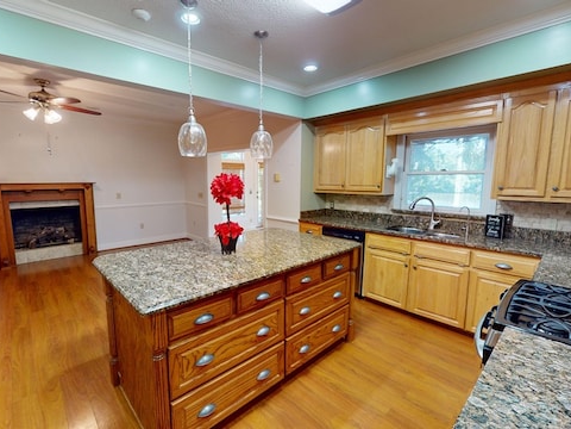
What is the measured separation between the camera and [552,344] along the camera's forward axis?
3.08ft

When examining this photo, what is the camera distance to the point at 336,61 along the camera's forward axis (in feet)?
9.24

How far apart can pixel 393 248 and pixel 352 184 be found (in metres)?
0.96

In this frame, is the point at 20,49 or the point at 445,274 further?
the point at 445,274

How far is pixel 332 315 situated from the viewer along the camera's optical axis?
2.29 m

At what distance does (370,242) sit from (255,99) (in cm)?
199

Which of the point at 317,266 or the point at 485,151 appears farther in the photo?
the point at 485,151

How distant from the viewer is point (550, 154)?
2.36 metres

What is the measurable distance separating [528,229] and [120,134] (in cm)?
606

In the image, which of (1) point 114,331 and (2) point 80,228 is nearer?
(1) point 114,331

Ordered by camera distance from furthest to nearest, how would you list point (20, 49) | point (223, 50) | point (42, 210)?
point (42, 210) > point (223, 50) > point (20, 49)

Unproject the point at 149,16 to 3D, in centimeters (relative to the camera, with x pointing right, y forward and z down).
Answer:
(-95, 192, -137)

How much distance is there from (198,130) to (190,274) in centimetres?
90

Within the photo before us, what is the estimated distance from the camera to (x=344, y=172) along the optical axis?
12.0 feet

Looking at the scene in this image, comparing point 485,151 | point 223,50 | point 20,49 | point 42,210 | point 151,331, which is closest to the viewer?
point 151,331

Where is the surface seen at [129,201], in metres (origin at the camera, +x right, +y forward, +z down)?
(-3.12, 5.48, -0.25)

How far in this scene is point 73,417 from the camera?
164cm

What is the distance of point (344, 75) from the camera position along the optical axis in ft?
10.4

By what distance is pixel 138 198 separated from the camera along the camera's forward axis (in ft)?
18.4

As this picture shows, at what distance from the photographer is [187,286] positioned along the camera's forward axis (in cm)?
142

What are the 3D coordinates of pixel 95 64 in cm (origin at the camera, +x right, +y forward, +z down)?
(-139, 200, -109)

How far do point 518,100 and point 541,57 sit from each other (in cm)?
36

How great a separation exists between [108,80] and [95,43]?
0.80 ft
